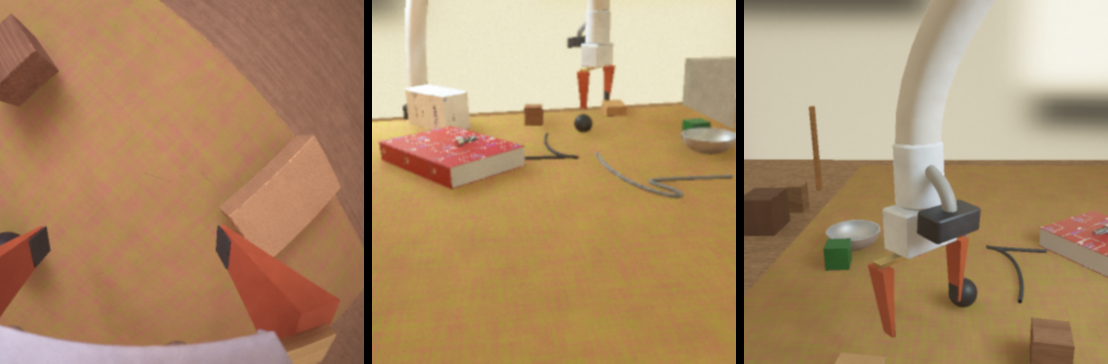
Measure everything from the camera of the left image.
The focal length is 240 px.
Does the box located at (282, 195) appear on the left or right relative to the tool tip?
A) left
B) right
B) right
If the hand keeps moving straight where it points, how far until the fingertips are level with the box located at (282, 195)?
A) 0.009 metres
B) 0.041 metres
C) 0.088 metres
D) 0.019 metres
D) 0.019 metres
